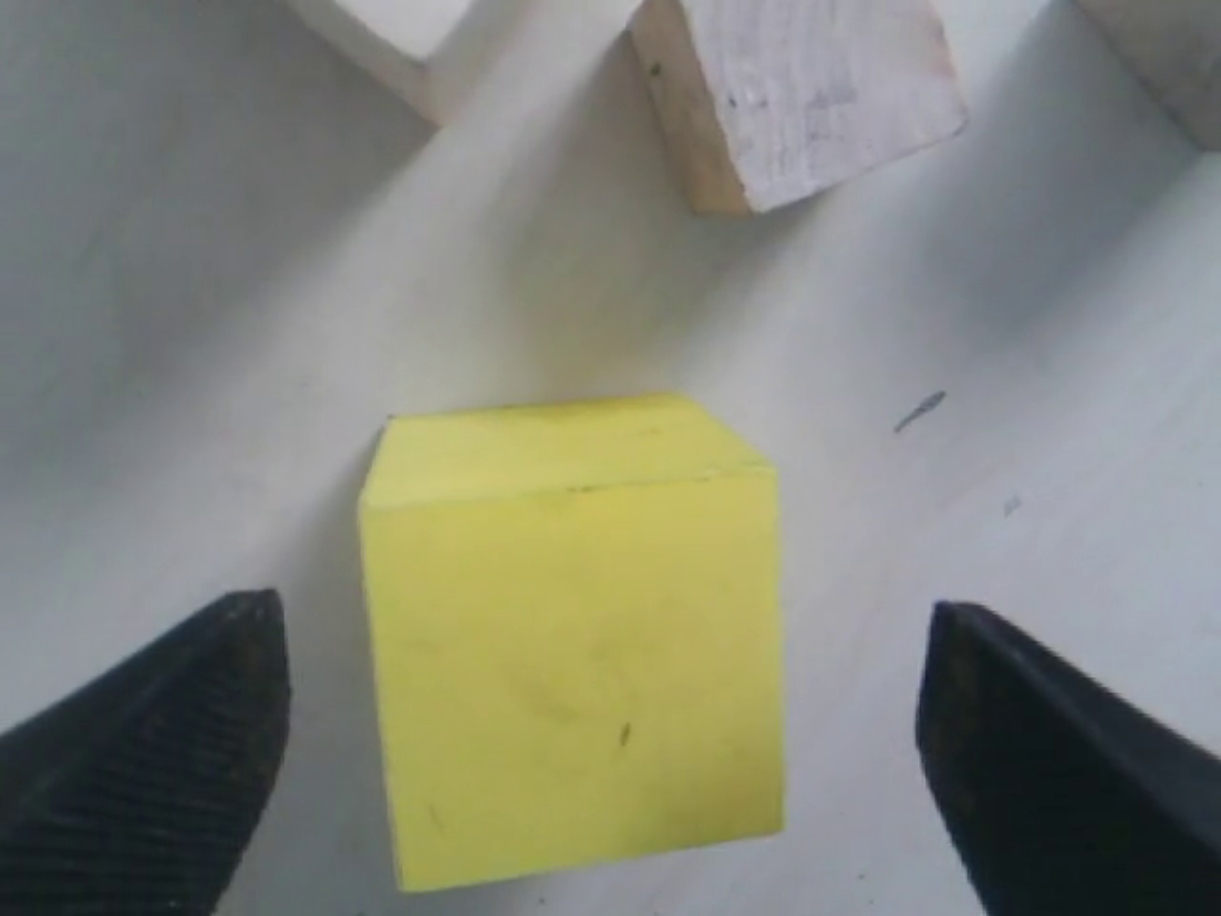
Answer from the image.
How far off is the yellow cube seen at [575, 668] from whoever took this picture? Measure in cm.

Looks like 13.2 centimeters.

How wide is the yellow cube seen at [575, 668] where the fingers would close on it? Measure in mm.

Around 57 millimeters, I'd say.

